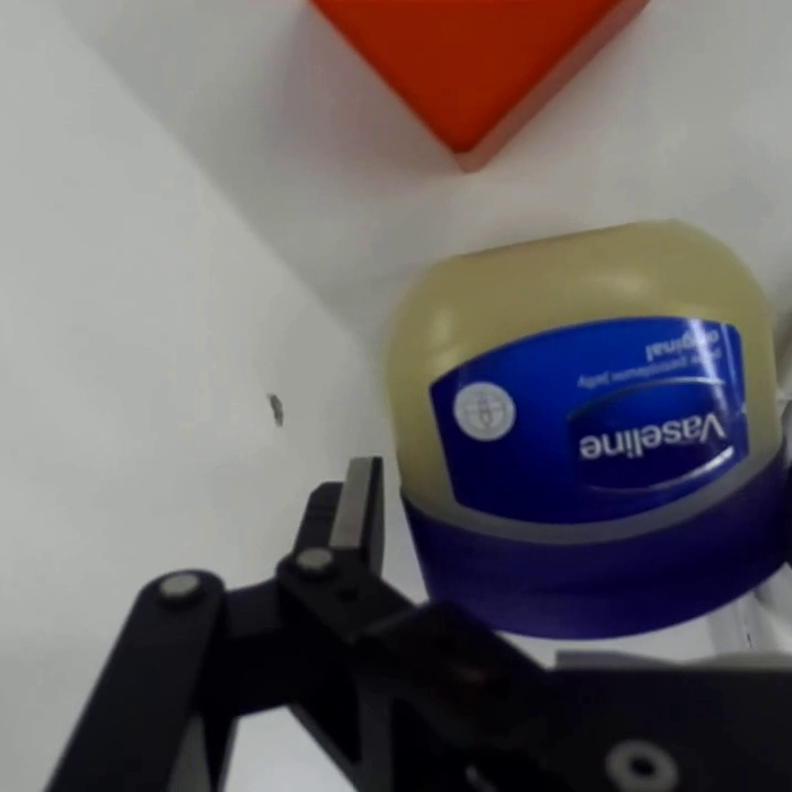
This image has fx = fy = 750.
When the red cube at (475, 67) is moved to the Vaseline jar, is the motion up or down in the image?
Down
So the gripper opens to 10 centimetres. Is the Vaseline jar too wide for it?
Nope
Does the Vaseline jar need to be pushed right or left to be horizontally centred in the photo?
Left
